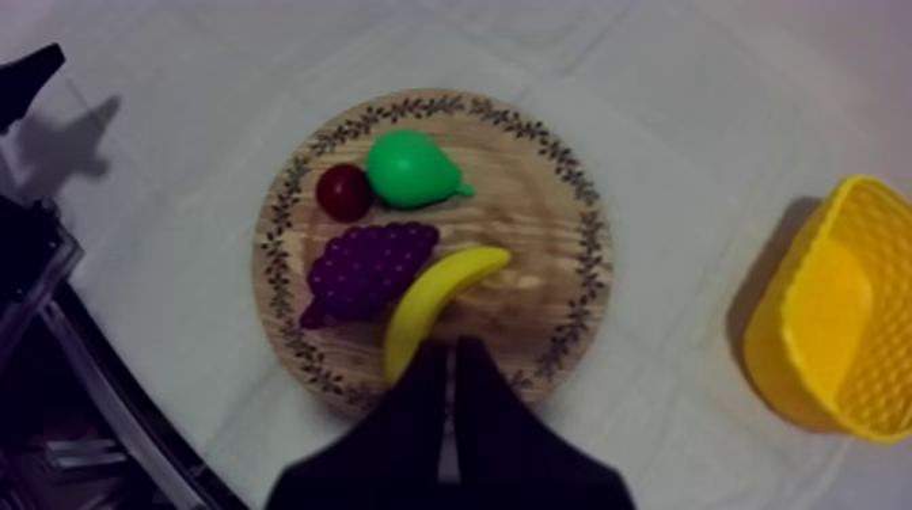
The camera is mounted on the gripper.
Query: If objects in the photo were listed from top to bottom, which of the banana or the small red fruit at (344,185) would come later?
(a) the small red fruit (b) the banana
Result: (b)
Query: In OpenGL-style texture coordinates with v = 0 at the bottom of the image, which has the greater v, the small red fruit at (344,185) or the banana?
(a) the banana (b) the small red fruit
Result: (b)
